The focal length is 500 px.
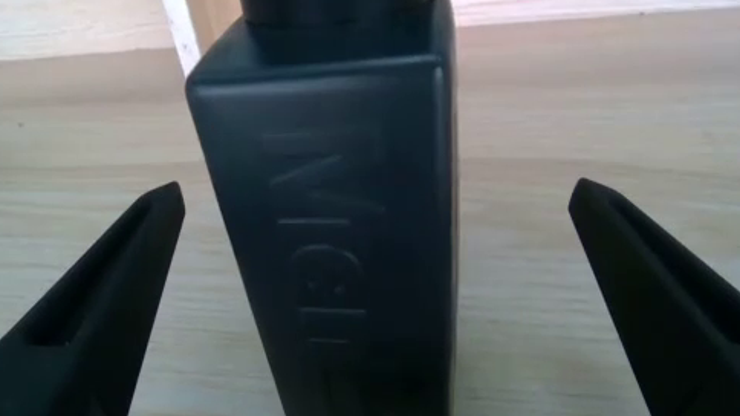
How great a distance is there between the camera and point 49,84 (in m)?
0.40

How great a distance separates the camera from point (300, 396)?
9.0 cm

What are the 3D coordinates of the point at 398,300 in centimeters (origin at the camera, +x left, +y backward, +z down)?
(-0.4, -7.5, 1.4)

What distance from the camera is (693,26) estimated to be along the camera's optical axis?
32.7cm

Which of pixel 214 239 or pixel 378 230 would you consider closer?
pixel 378 230

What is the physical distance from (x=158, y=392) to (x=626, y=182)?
0.18 m

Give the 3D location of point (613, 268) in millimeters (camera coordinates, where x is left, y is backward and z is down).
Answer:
(-49, -104, 12)

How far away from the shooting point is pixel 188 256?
185 mm

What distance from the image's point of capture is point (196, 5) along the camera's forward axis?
356 mm

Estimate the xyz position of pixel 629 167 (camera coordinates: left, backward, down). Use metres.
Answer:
(-0.102, -0.204, -0.016)

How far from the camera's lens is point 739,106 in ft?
0.77

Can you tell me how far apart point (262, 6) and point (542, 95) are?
226 mm

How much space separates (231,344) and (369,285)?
8.9 cm

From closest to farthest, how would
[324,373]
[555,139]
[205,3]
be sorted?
[324,373], [555,139], [205,3]

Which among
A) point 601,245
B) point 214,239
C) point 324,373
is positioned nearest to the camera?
point 324,373

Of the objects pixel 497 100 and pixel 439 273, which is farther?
pixel 497 100

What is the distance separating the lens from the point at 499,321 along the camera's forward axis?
14.5 centimetres

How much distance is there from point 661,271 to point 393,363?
0.164 ft

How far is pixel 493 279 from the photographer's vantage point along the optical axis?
0.16m

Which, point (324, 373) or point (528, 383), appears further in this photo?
point (528, 383)

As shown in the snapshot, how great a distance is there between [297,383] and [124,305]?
3.3 cm

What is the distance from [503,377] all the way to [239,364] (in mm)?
73

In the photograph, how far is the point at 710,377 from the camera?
7.7 centimetres
